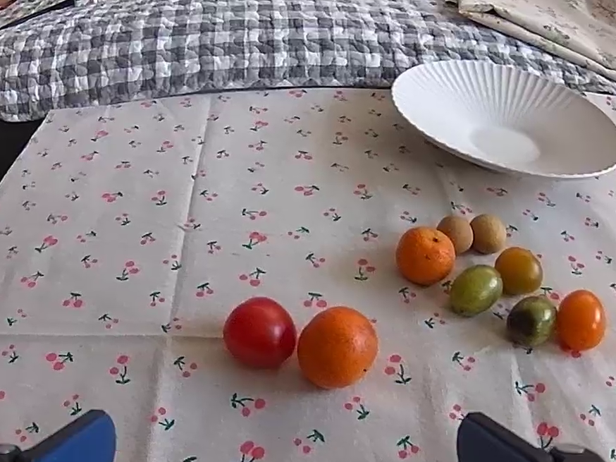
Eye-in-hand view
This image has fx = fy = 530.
Which way, left or right, should the red tomato located at (259,335) be dragged across the image to reach the white ribbed bowl located at (506,118)?
right

To get to the red tomato located at (259,335), must the cherry-print cloth located at (99,274) move right or left in the picture?
right

Does the width of the red tomato located at (259,335) exceed 2 centimetres?
Yes

